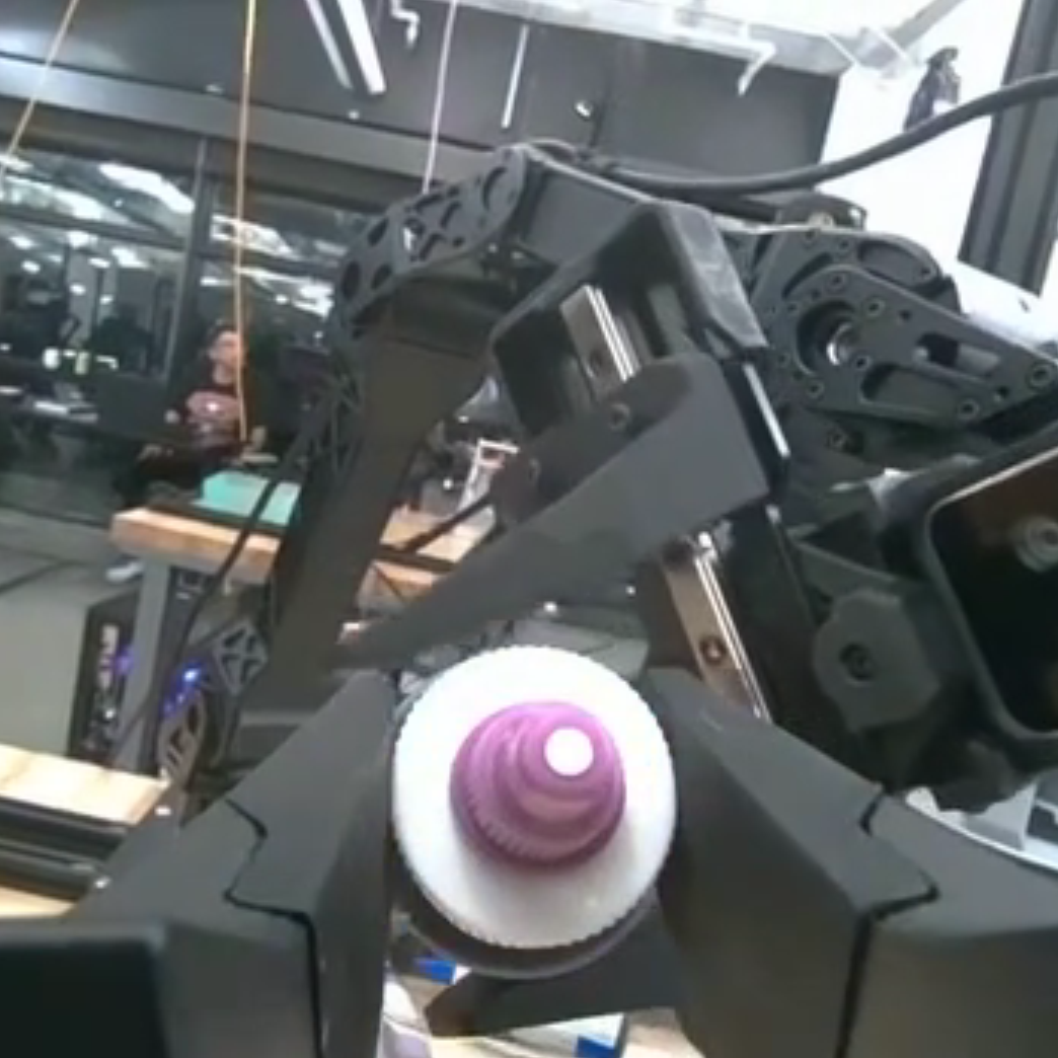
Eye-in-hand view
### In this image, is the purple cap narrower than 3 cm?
yes

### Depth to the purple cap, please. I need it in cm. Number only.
8.3

